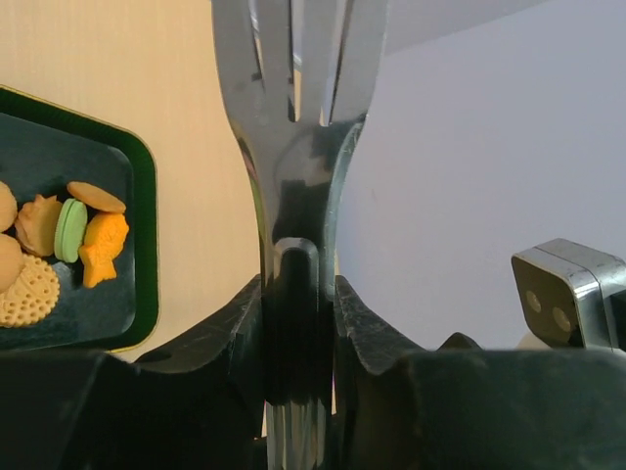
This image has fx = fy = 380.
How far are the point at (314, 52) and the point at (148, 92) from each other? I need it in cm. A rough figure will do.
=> 34
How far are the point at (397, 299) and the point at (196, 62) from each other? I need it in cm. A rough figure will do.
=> 50
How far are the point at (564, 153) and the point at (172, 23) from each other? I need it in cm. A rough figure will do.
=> 57
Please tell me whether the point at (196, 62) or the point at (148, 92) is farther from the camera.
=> point at (196, 62)
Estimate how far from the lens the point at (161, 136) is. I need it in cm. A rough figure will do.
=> 38
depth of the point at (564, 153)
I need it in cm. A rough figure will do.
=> 58
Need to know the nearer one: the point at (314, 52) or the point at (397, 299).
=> point at (314, 52)
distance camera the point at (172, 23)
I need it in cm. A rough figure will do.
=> 41
